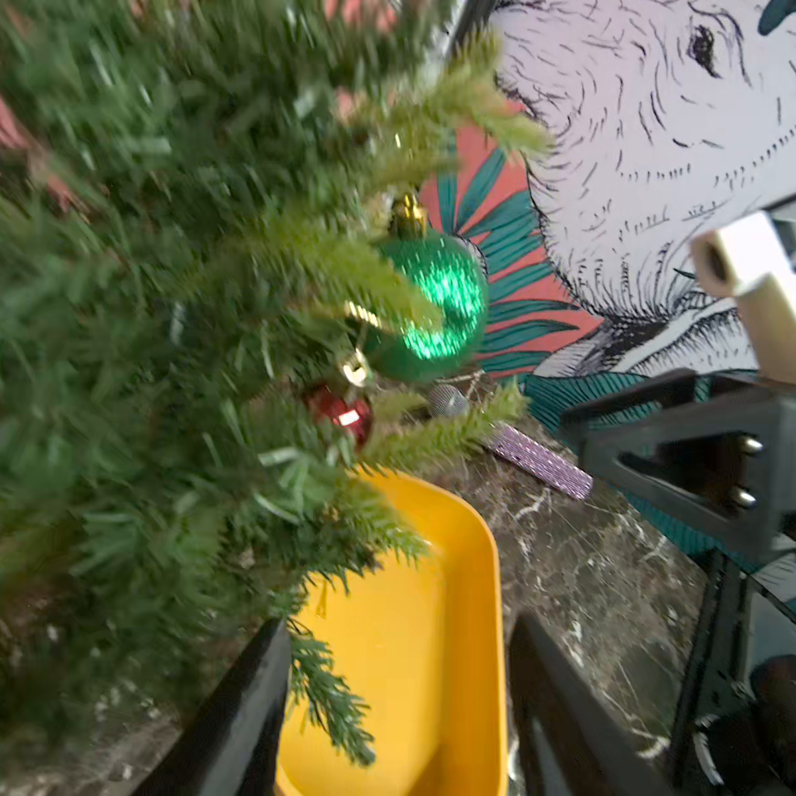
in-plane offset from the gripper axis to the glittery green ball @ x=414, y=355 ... Right by 0.6 cm, up by 2.4 cm
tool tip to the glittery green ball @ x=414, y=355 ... 9.1 cm
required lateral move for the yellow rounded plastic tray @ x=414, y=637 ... Right
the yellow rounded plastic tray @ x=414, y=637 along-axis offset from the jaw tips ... 19.5 cm
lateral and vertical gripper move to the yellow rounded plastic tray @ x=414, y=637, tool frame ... Right by 1.6 cm, down by 27.3 cm
